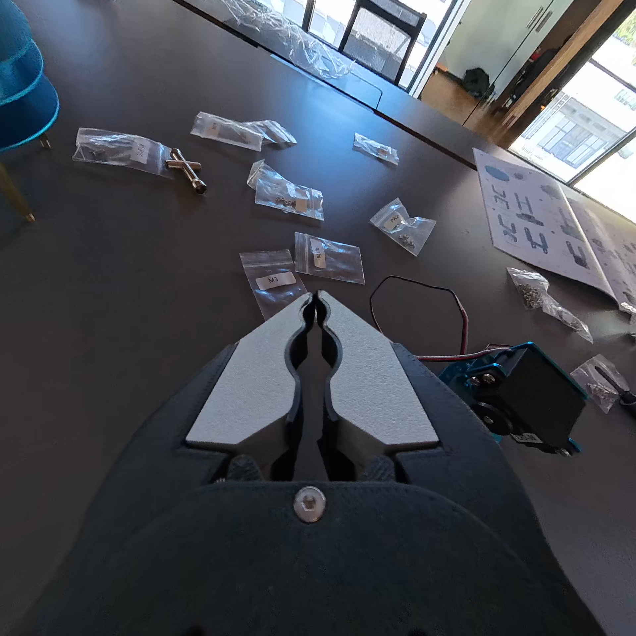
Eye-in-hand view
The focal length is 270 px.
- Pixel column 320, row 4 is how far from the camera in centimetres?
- 246.6 centimeters
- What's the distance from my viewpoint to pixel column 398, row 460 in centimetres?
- 6.1 centimeters
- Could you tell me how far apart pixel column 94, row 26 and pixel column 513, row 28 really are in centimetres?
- 416.5 centimeters
